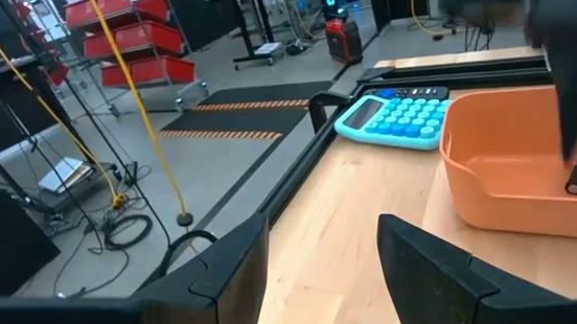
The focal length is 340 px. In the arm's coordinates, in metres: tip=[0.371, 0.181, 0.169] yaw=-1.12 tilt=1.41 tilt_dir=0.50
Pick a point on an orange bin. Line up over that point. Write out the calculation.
Orange bin: at (500, 138)
Spot straight below the gripper: below the picture
Gap right in the picture ≈ 0.179 m
Gap up in the picture ≈ 0.253 m
Picture right, in the arm's axes = (cos(yaw), sin(yaw)) = (cos(-1.12), sin(-1.12)) = (0.436, -0.900)
Picture up, in the arm's axes = (-sin(yaw), cos(yaw)) = (0.900, 0.436)
Move = gap right · picture right + gap up · picture up = 0.179 · (0.436, -0.900) + 0.253 · (0.900, 0.436) = (0.306, -0.051) m
New position = tip + move = (0.371, 0.181) + (0.306, -0.051) = (0.677, 0.130) m
Length of the move = √(0.306² + (-0.051)²) = 0.310 m
Lined up before the move (within 0.02 m)? 0.310 ≥ 0.02, so no
